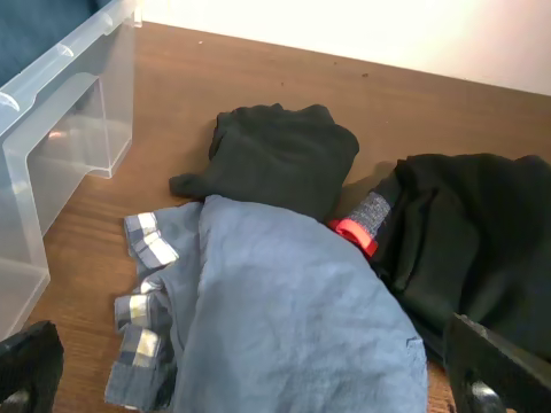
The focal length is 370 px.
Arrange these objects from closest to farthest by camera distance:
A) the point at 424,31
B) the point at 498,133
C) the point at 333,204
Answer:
the point at 333,204, the point at 498,133, the point at 424,31

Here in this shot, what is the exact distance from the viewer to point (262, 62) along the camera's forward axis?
1.734 ft

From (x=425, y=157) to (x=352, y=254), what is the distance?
0.154 meters

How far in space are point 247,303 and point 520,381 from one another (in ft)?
0.522

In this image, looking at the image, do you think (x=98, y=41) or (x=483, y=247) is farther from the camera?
(x=483, y=247)

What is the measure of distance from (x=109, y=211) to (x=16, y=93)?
0.487 ft

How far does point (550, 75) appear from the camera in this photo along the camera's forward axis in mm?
596

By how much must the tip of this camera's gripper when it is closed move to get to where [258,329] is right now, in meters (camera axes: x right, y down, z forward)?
(0.000, 0.034, 0.113)

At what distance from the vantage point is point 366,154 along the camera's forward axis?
1.364 ft

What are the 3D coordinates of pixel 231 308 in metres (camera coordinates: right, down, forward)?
(-0.026, 0.058, 0.210)

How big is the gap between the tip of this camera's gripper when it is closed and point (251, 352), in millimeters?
116

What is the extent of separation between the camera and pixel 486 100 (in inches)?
22.34

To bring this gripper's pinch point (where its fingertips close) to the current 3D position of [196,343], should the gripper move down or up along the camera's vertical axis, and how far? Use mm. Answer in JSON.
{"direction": "down", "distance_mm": 38}

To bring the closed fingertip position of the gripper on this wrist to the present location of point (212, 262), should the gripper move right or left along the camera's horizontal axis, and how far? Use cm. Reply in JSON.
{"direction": "left", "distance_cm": 2.8}

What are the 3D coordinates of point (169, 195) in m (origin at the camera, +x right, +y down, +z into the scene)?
(-0.093, -0.009, 0.317)

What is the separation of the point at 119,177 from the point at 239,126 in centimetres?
11.8

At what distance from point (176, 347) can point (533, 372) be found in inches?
6.90

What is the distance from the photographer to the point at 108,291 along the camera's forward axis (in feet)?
0.801

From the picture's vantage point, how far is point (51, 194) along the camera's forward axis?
0.264 m

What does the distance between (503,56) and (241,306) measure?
58.1 centimetres

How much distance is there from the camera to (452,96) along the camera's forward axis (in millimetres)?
554

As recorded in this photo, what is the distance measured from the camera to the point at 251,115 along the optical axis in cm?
37.8

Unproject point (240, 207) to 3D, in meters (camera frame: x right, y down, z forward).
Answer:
(-0.024, 0.000, 0.248)

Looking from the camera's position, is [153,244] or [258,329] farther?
[153,244]

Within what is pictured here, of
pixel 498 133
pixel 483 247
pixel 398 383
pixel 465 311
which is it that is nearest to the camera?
pixel 398 383

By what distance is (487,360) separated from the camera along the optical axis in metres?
0.075
